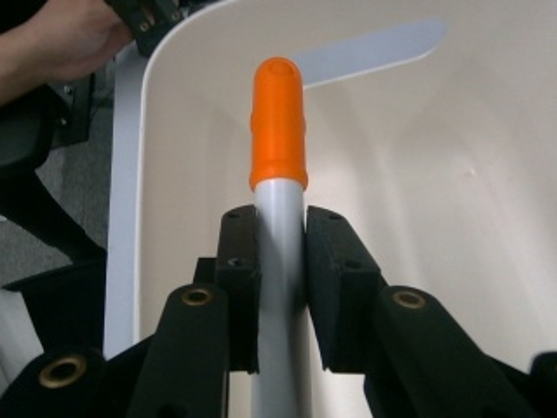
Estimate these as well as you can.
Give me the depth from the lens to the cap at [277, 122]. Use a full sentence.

The distance between the lens and the cap at [277, 122] is 11.5 cm.

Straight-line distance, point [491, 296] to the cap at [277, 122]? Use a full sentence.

Going straight from point [491, 296] to the cap at [277, 122] covers 17.5 cm.

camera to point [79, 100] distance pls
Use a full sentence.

The estimated depth of point [79, 100] from the camera is 130.0 cm.

